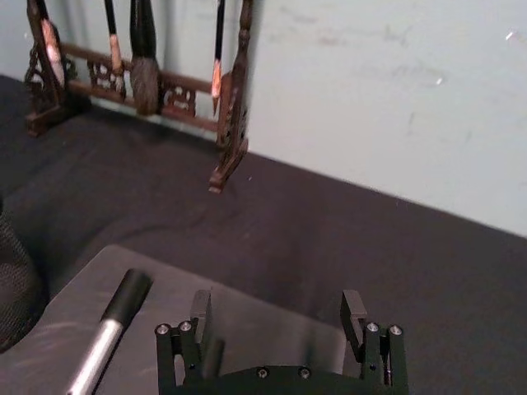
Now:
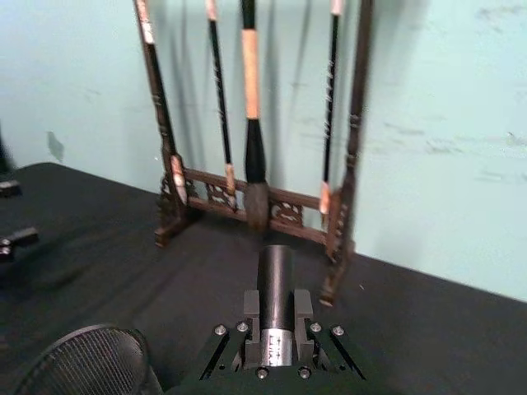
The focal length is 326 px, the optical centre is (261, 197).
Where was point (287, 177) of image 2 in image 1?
[182, 63]
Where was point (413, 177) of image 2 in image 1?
[304, 69]
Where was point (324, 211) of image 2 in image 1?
[215, 94]
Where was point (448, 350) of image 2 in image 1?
[317, 225]
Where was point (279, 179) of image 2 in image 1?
[173, 65]
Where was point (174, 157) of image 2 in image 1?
[45, 22]
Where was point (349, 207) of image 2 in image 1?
[240, 93]
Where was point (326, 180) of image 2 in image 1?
[218, 58]
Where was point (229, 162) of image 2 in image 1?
[113, 32]
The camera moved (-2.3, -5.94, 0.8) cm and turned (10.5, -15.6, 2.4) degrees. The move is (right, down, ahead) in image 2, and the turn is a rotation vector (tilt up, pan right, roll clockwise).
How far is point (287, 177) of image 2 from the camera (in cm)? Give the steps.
Match in image 1: (182, 63)
Lens distortion: small
With the camera's turn undone = (182, 63) rotated by (-10.5, 15.6, -2.4) degrees = (270, 133)
Shift in y = 133 - 177 = -44 px
Pixels from centre = 133 - 197 = -64 px
Depth = (focal length * move down - pixels from centre * move ahead) / shift = (326 * (-5.94) - (-64) * 0.8) / (-44) = (-1936.44 - (-51.2)) / (-44) = -1885.24 / (-44) = 42.8 cm
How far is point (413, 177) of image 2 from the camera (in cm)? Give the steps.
Match in image 1: (304, 69)
Lens distortion: small
With the camera's turn undone = (304, 69) rotated by (-10.5, 15.6, -2.4) degrees = (391, 124)
Shift in y = 124 - 177 = -53 px
Pixels from centre = 124 - 197 = -73 px
Depth = (focal length * move down - pixels from centre * move ahead) / shift = (326 * (-5.94) - (-73) * 0.8) / (-53) = (-1936.44 - (-58.4)) / (-53) = -1878.04 / (-53) = 35.4 cm
